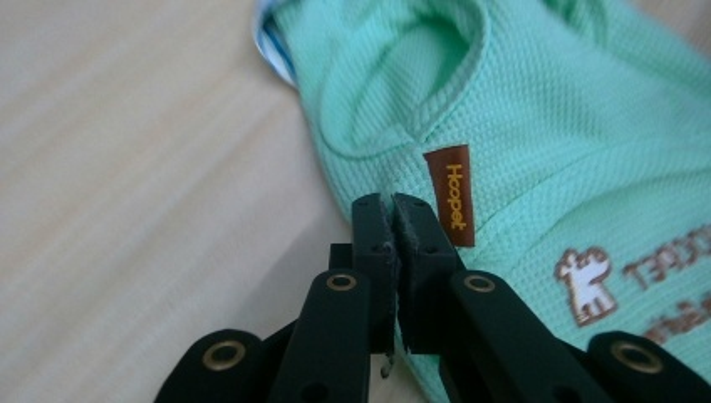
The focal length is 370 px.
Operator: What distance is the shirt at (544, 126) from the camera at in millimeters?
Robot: The camera is 122 millimetres from the shirt at (544, 126).
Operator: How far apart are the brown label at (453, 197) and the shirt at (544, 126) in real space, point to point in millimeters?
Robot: I get 47 millimetres.
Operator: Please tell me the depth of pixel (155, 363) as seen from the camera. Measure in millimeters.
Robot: I'd estimate 112 millimetres.
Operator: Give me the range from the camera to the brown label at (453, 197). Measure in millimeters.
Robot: 103 millimetres from the camera.
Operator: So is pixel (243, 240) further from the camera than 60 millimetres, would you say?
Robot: Yes.
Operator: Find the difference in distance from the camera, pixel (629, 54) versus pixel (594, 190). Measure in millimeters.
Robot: 33 millimetres farther.
